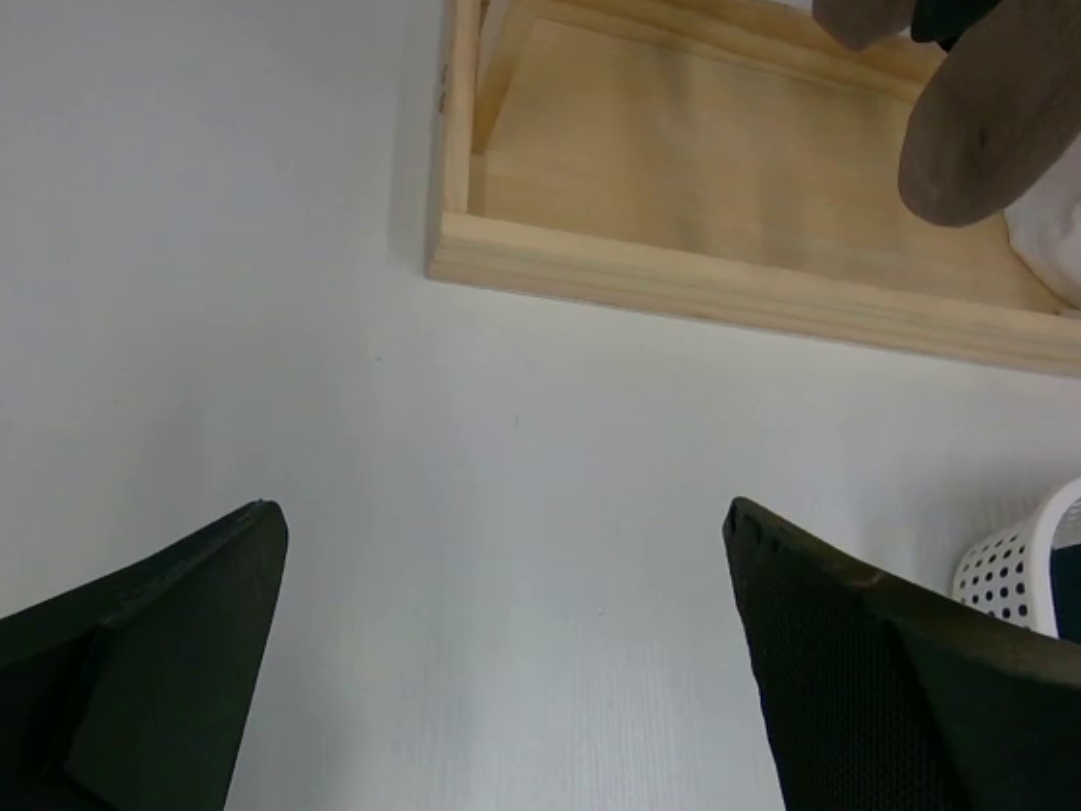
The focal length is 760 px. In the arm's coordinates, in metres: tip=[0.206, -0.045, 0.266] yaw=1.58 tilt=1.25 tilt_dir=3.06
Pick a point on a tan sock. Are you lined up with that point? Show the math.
Tan sock: pixel (1012, 97)
Going straight down, the gripper lands at: (375, 633)
Gap right in the image: about 0.245 m
Gap up in the image: about 0.214 m
Image right, in the arm's axes = (cos(yaw), sin(yaw)) = (cos(1.58), sin(1.58)) = (-0.009, 1.000)
Image up, in the arm's axes = (-sin(yaw), cos(yaw)) = (-1.000, -0.009)
Move = gap right * image right + gap up * image up = 0.245 * (-0.009, 1.000) + 0.214 * (-1.000, -0.009) = (-0.216, 0.243) m
Goal = tip + move = (0.206, -0.045) + (-0.216, 0.243) = (-0.010, 0.198) m
Distance to move = sqrt((-0.216)^2 + 0.243^2) = 0.325 m
Lined up (within 0.02 m)? 0.325 >= 0.02, so no
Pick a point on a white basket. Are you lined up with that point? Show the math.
White basket: pixel (1004, 584)
Going straight down, the gripper lands at: (375, 633)
Gap right in the image: about 0.335 m
Gap up in the image: about 0.027 m
Image right, in the arm's axes = (cos(yaw), sin(yaw)) = (cos(1.58), sin(1.58)) = (-0.009, 1.000)
Image up, in the arm's axes = (-sin(yaw), cos(yaw)) = (-1.000, -0.009)
Move = gap right * image right + gap up * image up = 0.335 * (-0.009, 1.000) + 0.027 * (-1.000, -0.009) = (-0.030, 0.335) m
Goal = tip + move = (0.206, -0.045) + (-0.030, 0.335) = (0.176, 0.290) m
Distance to move = sqrt((-0.030)^2 + 0.335^2) = 0.336 m
Lined up (within 0.02 m)? 0.336 >= 0.02, so no
